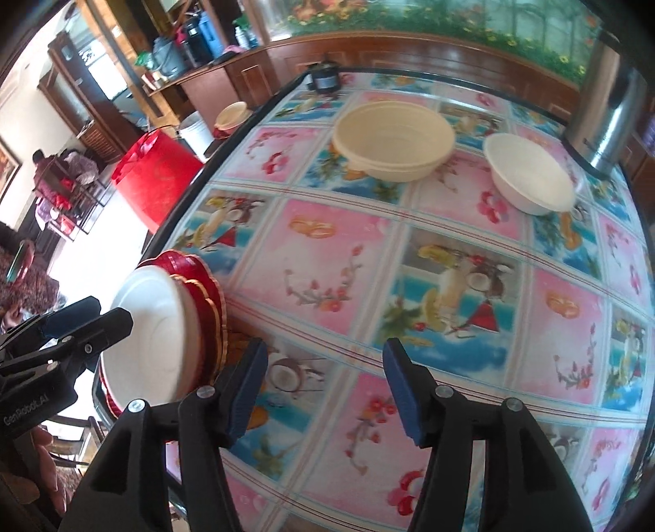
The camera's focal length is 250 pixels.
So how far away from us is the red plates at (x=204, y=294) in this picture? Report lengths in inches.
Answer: 8.8 inches
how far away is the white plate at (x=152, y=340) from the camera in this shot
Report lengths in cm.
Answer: 19.5 centimeters
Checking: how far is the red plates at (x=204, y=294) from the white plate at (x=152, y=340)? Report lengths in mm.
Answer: 72 millimeters
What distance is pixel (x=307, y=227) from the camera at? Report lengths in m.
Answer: 0.266 meters
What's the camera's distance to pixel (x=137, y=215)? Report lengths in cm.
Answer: 57.1 centimeters
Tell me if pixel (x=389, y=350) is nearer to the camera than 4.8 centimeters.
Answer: no
